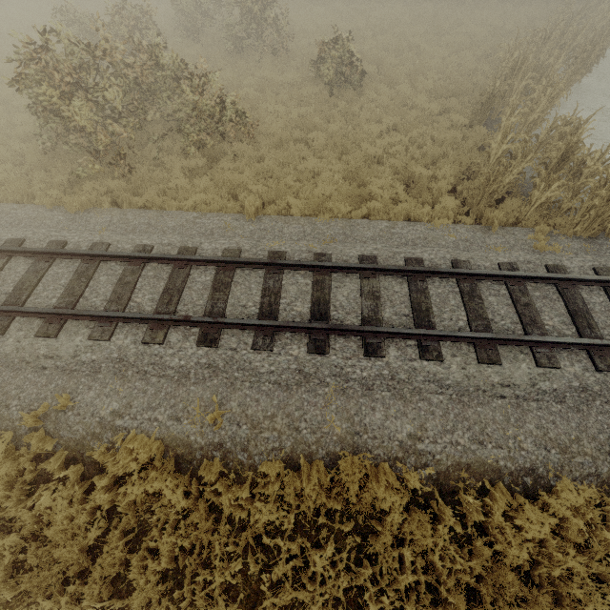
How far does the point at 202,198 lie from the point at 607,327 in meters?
9.69

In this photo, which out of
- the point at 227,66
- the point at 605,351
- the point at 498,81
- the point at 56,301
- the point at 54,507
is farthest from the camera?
the point at 227,66

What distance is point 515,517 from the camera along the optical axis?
4.61 meters

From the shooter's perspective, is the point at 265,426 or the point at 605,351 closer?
the point at 265,426

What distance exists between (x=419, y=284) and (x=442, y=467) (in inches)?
135

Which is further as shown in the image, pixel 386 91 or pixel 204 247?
pixel 386 91

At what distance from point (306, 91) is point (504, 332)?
1159cm

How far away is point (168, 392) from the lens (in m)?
5.38

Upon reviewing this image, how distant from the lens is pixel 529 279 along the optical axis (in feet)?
21.4

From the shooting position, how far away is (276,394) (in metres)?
5.37

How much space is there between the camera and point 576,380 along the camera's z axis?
5371 mm

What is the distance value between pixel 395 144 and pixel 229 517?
11202 millimetres

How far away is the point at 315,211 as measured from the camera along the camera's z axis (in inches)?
331

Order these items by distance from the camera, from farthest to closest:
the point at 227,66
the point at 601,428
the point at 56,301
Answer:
the point at 227,66, the point at 56,301, the point at 601,428

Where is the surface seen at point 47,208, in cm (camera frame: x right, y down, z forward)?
(-692, -260, 819)

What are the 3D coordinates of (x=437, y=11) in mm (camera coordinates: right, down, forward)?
(7915, -17447, 18156)

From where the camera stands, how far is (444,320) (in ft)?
19.8

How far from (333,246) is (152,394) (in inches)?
190

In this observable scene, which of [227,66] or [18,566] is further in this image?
[227,66]

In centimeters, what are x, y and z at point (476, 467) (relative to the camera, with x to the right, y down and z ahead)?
(273, 260, 488)

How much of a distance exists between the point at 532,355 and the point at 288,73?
46.3 feet

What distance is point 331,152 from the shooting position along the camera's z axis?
32.6 feet

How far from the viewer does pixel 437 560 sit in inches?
169
